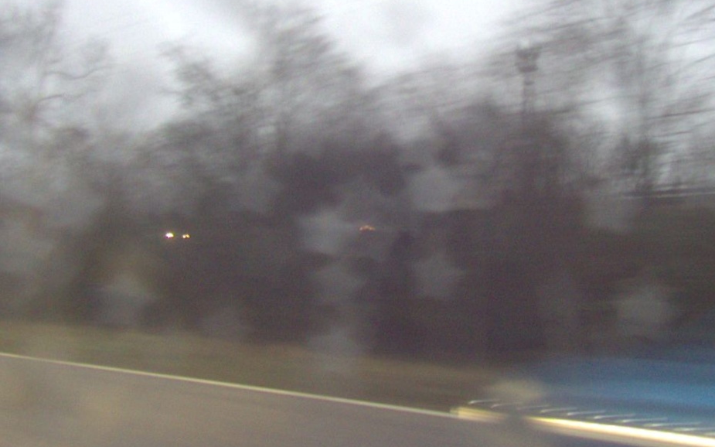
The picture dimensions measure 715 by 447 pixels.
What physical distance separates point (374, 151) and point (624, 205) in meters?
6.89

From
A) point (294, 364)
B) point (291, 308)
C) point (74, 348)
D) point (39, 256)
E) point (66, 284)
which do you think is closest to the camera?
point (294, 364)

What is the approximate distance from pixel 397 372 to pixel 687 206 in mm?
5559

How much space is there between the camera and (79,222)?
983 inches

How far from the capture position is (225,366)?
36.7 ft

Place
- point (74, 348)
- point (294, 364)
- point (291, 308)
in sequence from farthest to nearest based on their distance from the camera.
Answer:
point (291, 308)
point (74, 348)
point (294, 364)

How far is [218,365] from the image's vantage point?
1129cm

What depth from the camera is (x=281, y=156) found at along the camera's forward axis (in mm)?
17887

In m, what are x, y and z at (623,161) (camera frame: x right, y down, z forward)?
(5.08, -1.15, 14.57)

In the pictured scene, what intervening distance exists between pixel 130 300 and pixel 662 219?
14.4 m

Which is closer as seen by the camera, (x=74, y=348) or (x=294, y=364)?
(x=294, y=364)

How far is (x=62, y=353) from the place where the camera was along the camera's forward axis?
1331cm

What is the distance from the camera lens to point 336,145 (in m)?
17.4

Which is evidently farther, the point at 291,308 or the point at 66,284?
the point at 66,284

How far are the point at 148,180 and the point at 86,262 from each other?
395 centimetres

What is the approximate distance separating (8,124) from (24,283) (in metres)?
19.3

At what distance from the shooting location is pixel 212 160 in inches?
777

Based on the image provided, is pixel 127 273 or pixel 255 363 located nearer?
pixel 255 363

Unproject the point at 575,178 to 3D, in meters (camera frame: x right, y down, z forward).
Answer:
(3.56, -0.71, 12.48)

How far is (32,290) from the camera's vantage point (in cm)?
2417

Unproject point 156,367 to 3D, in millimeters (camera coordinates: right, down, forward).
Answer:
(-2892, 2027, 11171)

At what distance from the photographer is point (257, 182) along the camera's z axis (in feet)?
56.7

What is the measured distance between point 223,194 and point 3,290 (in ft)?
46.6
